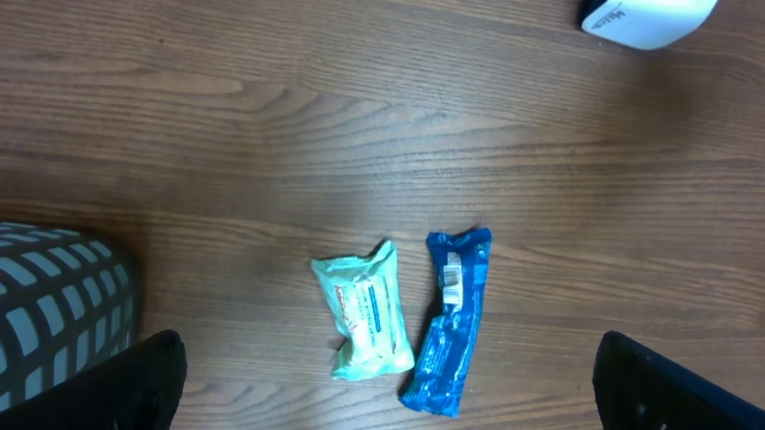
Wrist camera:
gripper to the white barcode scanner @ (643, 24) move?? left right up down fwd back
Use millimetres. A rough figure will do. right by 230 mm / up by 75 mm / forward by 312 mm
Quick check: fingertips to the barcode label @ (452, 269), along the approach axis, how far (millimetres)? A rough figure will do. about 232 mm
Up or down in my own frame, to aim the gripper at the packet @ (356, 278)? down
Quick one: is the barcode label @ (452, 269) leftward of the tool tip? no
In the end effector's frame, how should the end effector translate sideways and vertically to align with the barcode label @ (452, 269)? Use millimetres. right by 63 mm / down by 131 mm
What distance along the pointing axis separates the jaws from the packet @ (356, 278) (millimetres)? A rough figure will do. about 217 mm
